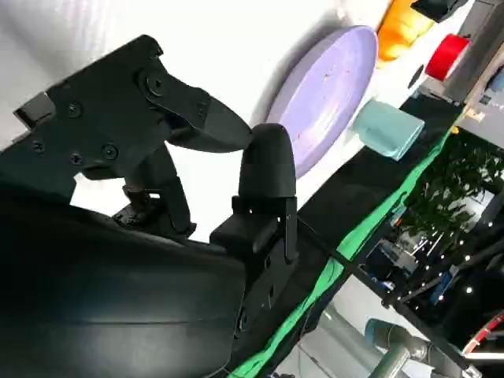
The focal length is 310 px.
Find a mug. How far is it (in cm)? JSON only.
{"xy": [387, 130], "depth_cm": 51.2}
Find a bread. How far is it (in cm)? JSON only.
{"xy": [402, 27], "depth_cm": 37.0}
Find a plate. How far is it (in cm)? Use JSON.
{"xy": [331, 94], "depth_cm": 37.7}
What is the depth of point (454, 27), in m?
0.68
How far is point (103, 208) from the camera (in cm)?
21.7
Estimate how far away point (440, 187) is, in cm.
382.7
